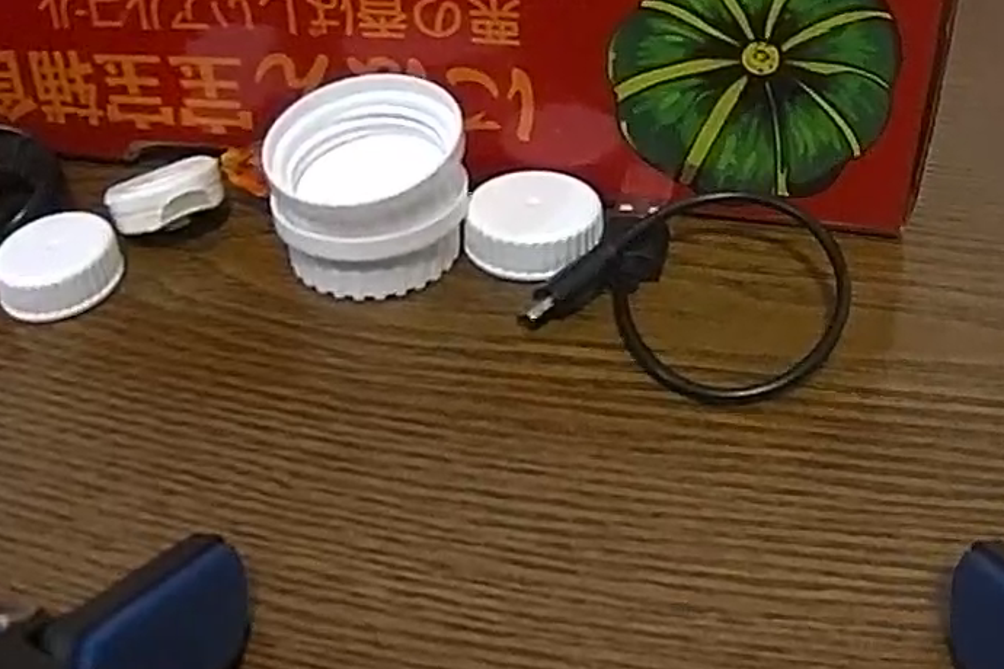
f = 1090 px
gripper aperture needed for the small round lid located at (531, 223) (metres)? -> 0.028 metres or so.
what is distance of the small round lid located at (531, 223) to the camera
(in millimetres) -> Estimated at 228 millimetres.
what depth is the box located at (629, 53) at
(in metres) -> Roughly 0.224 metres from the viewpoint.
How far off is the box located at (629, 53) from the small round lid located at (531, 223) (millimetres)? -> I'd say 41 millimetres.
